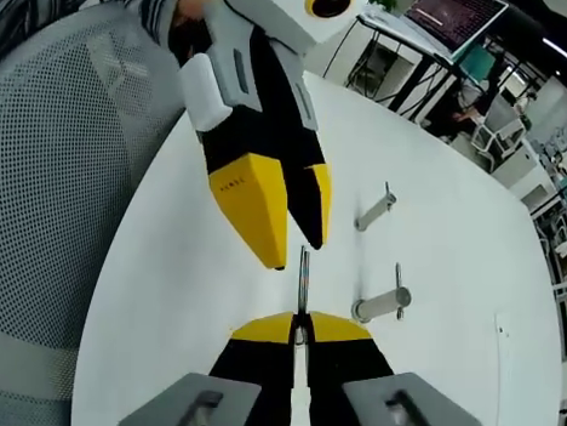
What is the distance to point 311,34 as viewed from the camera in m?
0.13

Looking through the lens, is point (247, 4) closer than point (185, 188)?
Yes

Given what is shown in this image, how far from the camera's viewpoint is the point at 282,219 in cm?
10.5

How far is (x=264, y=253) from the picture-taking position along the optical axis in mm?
106

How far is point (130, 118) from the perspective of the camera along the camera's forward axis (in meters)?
0.22

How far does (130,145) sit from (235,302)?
0.640 feet

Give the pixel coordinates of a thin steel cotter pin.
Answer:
[302,283]

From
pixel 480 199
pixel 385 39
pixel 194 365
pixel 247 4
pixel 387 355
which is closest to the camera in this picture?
pixel 247 4

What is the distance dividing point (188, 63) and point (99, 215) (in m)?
0.19

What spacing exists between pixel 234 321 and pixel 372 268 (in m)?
0.16

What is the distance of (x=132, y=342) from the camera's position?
15.9cm

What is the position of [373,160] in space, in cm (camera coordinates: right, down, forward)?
(14.4, -8.2, 38.5)

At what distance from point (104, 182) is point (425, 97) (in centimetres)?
197.4

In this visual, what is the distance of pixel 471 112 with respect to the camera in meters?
1.59

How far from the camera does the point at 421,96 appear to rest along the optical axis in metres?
1.67

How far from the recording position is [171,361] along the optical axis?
0.16 metres

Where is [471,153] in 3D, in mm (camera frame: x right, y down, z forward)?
(2446, -739, 2614)

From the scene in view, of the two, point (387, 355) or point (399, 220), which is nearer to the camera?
point (387, 355)
